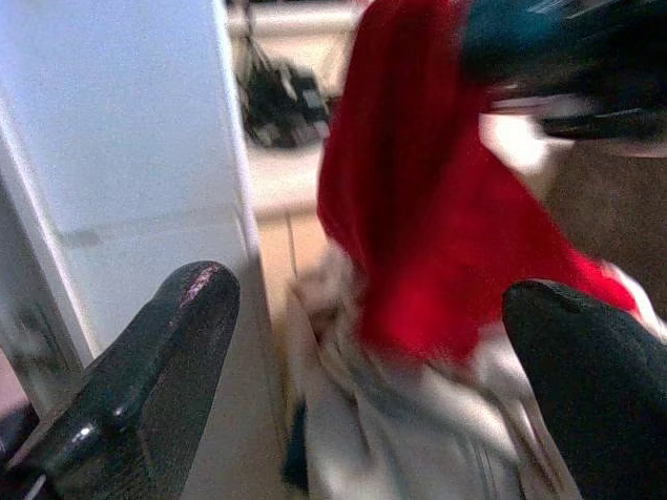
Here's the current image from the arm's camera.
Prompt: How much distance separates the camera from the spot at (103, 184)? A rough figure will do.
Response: 282 millimeters

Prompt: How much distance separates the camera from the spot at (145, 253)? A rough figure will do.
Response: 318 millimeters

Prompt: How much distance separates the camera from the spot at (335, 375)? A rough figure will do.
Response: 318 millimeters

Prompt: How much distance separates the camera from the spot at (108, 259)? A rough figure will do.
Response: 309 millimeters

